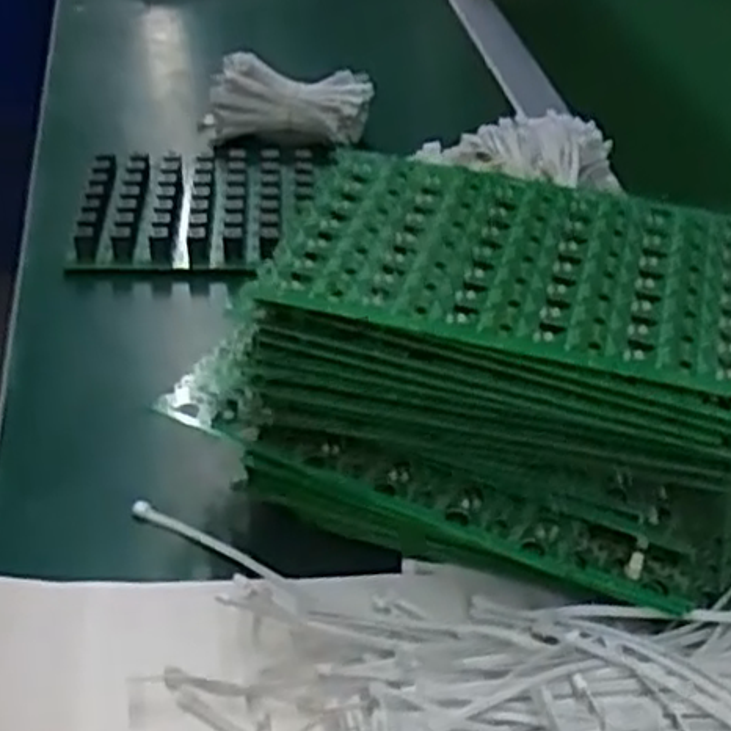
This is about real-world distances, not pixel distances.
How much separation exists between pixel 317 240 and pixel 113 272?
0.238m

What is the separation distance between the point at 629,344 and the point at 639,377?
0.013 m

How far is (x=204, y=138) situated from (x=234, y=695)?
46.9cm

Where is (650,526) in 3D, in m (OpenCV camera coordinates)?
(0.106, 0.061, 0.399)

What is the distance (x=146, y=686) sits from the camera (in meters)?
0.387

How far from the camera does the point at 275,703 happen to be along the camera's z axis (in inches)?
15.20

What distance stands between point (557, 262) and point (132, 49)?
551mm

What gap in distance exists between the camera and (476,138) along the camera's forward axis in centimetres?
62.3

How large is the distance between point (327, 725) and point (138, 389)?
216mm

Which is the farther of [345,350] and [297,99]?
[297,99]

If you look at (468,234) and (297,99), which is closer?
(468,234)

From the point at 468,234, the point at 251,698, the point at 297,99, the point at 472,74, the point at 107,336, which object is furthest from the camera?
the point at 472,74

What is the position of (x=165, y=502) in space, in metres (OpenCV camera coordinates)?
(-0.091, 0.063, 0.478)

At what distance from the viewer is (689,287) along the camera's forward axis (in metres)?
0.402

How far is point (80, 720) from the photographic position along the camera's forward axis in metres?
0.388

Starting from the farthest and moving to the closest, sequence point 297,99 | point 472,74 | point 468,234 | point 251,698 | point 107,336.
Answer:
1. point 472,74
2. point 297,99
3. point 107,336
4. point 468,234
5. point 251,698

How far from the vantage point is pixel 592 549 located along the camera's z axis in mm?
402

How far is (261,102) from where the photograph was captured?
0.713 metres

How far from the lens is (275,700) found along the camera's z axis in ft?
1.267

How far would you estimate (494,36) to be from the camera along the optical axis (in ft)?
3.718

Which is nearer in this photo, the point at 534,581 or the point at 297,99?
the point at 534,581

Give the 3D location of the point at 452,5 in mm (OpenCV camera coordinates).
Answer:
(83, -344, 1049)

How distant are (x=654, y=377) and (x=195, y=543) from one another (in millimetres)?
207
